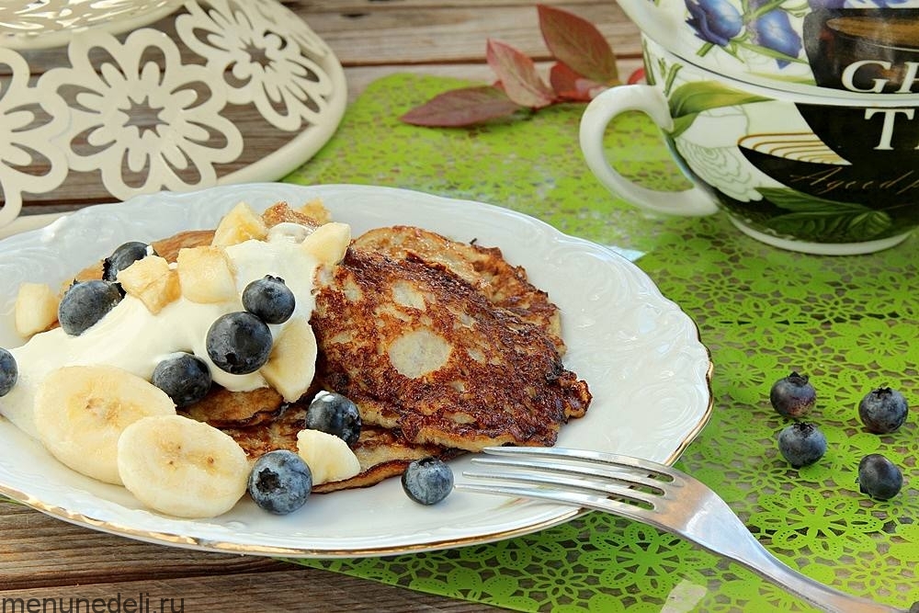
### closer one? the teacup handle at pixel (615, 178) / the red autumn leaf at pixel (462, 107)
the teacup handle

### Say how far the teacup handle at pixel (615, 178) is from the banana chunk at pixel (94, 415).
about 8.3 in

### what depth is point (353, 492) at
about 16.1 in

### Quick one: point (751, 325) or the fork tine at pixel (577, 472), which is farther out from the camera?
point (751, 325)

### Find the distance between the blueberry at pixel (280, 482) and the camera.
about 15.4 in

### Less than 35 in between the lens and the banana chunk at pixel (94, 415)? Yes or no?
yes

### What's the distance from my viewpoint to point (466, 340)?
about 17.4 in

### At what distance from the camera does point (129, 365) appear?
about 16.5 in

